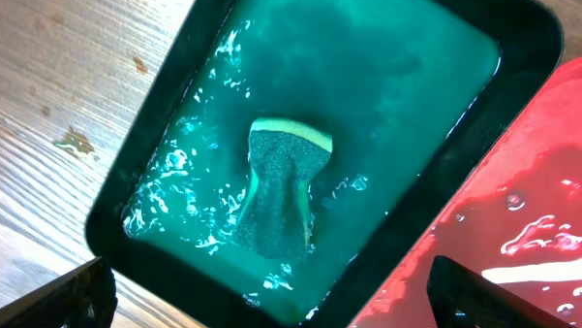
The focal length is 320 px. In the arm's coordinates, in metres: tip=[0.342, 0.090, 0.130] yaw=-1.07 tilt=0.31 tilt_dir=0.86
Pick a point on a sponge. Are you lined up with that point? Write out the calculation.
Sponge: pixel (290, 147)
Going straight down, the gripper lands at: (290, 185)
Gap right in the image ~ -0.001 m
Gap up in the image ~ 0.026 m
Image right, in the arm's axes = (cos(yaw), sin(yaw)) = (cos(-1.07), sin(-1.07)) = (0.480, -0.877)
Image up, in the arm's axes = (-sin(yaw), cos(yaw)) = (0.877, 0.480)
Move = gap right * image right + gap up * image up = -0.001 * (0.480, -0.877) + 0.026 * (0.877, 0.480) = (0.022, 0.013) m
Target = tip + move = (0.342, 0.090) + (0.022, 0.013) = (0.364, 0.103) m
Length of the move = sqrt(0.022**2 + 0.013**2) = 0.026 m
Lined up (within 0.02 m)? 0.026 >= 0.02, so no
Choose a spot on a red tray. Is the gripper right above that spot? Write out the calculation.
Red tray: pixel (505, 229)
Going straight down, the gripper lands at: (290, 185)
Gap right in the image ~ 0.153 m
Gap up in the image ~ -0.033 m
Image right, in the arm's axes = (cos(yaw), sin(yaw)) = (cos(-1.07), sin(-1.07)) = (0.480, -0.877)
Image up, in the arm's axes = (-sin(yaw), cos(yaw)) = (0.877, 0.480)
Move = gap right * image right + gap up * image up = 0.153 * (0.480, -0.877) + (-0.033) * (0.877, 0.480) = (0.044, -0.150) m
Target = tip + move = (0.342, 0.090) + (0.044, -0.150) = (0.386, -0.060) m
Length of the move = sqrt(0.044**2 + (-0.150)**2) = 0.156 m
Lined up (within 0.02 m)? 0.156 >= 0.02, so no
